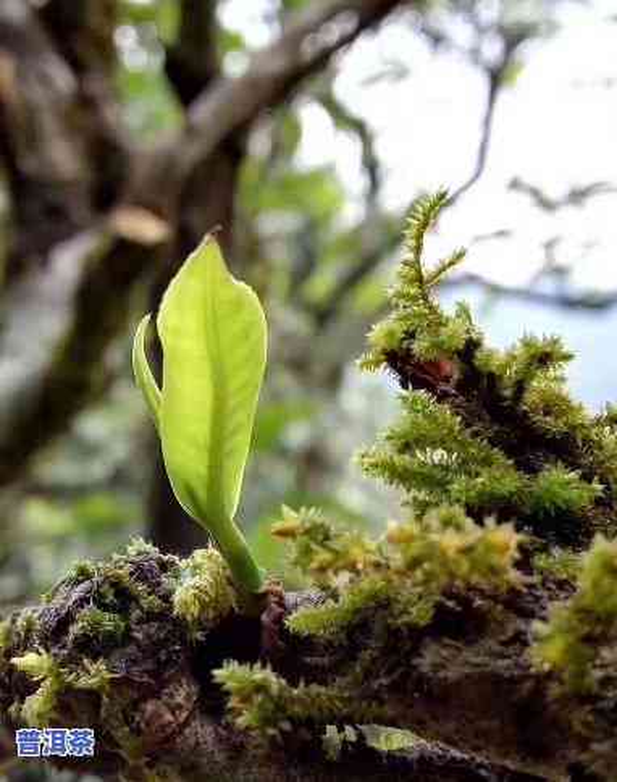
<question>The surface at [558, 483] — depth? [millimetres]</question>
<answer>That's 166 millimetres.</answer>
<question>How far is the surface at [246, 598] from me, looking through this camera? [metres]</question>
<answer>0.170 metres or so.</answer>
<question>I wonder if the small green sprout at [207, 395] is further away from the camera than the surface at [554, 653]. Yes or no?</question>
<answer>Yes</answer>
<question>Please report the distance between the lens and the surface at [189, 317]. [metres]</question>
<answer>Roughly 0.159 metres.</answer>
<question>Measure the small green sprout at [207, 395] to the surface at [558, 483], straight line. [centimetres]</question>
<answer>~4.3 centimetres</answer>
